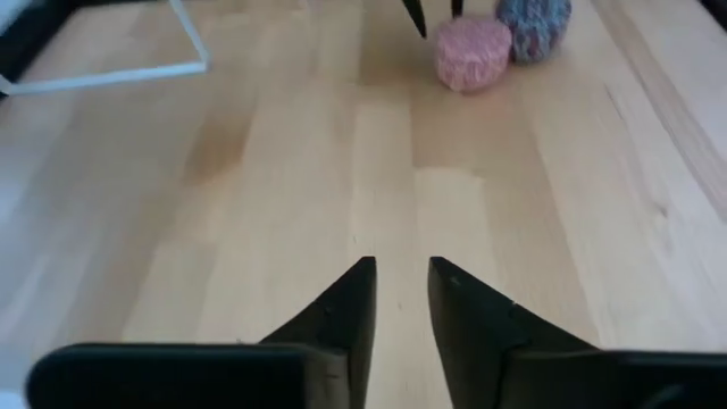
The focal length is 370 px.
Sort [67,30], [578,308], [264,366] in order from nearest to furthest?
[264,366]
[578,308]
[67,30]

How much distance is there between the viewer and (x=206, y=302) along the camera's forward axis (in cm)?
24.0

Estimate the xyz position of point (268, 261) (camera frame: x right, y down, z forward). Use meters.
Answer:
(-0.067, 0.036, 0.252)

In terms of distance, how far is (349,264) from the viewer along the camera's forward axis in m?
0.245

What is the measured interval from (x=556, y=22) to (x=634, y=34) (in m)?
0.104

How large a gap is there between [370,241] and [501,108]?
16.3cm

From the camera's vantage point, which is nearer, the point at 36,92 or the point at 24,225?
the point at 24,225

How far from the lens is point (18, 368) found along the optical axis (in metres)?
0.228

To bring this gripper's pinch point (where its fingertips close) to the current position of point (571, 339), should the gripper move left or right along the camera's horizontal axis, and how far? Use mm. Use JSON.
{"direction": "right", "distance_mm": 24}

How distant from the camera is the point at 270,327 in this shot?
8.90 inches

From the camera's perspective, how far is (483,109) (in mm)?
310

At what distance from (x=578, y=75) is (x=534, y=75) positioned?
3.7 cm

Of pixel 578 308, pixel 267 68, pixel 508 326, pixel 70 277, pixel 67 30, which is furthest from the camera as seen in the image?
pixel 67 30

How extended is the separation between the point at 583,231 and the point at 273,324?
20.8 centimetres

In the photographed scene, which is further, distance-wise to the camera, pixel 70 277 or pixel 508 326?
pixel 70 277

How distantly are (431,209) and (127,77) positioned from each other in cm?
35.9

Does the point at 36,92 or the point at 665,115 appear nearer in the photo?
the point at 665,115

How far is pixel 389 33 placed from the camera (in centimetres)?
38.6

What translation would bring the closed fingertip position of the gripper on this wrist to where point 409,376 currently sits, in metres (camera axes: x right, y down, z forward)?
(0.014, 0.074, 0.093)

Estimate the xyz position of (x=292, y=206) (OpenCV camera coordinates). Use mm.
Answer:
(-56, -2, 275)

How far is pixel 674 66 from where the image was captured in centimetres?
31.5

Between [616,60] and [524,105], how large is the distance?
0.104 m

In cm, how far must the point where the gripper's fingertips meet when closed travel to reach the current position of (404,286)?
12.6

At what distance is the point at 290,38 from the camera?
40.1 cm

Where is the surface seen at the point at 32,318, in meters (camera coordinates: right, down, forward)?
(-0.226, 0.074, 0.246)

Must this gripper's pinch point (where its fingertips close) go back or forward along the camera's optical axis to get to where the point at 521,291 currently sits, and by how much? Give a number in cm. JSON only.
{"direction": "forward", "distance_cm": 11.3}

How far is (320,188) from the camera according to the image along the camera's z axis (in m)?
0.282
